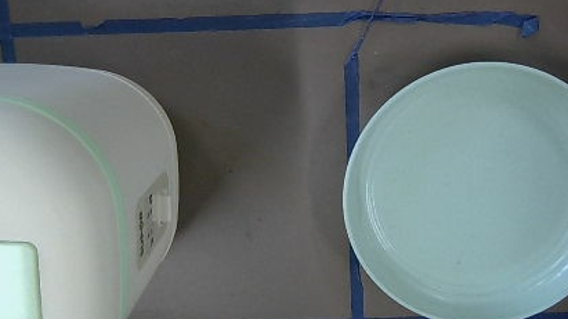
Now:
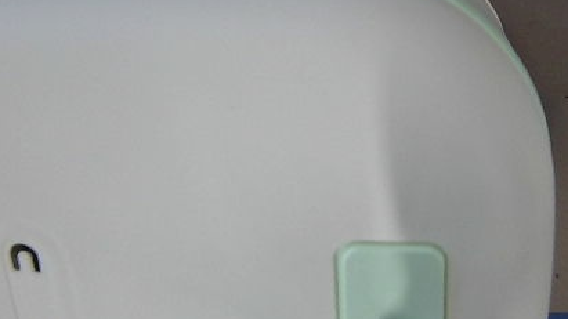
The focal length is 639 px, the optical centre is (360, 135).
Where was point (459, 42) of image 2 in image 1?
[55, 142]
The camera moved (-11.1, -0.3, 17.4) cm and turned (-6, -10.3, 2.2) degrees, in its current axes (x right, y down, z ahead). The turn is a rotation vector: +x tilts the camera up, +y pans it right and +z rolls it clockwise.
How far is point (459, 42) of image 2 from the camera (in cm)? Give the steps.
Same point in image 1: (55, 142)
Lens distortion: small
Corrected for the turn = (55, 142) rotated by (6, 10.3, -2.2) degrees = (185, 85)
Shift in x = 185 - 459 = -274 px
Pixels from centre = 185 - 360 = -175 px
Depth = (focal length * move right - pixels from centre * move ahead) / shift = (639 * (-11.1) - (-175) * 17.4) / (-274) = (-7092.9 - (-3045)) / (-274) = -4047.9 / (-274) = 14.8 cm
